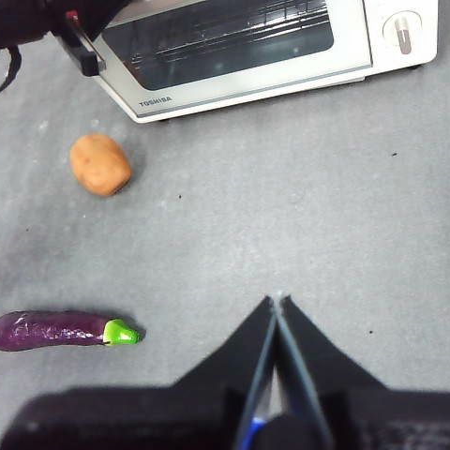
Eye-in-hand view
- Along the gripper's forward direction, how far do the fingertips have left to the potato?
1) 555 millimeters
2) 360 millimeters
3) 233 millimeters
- 2
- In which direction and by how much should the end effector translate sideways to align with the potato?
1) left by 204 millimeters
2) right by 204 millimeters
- 1
